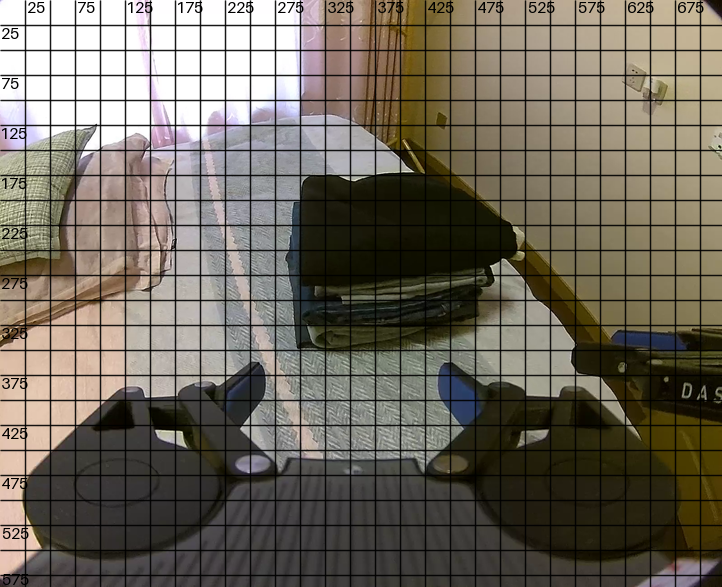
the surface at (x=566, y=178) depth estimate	1165 mm
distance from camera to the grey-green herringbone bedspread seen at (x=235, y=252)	669 mm
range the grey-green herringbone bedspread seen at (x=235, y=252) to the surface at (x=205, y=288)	105 mm
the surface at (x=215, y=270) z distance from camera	639 mm
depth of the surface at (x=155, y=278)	622 mm
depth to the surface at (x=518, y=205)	1505 mm
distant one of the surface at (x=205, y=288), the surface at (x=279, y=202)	The surface at (x=279, y=202)
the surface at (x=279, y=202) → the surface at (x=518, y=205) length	1263 mm
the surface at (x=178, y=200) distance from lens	795 mm
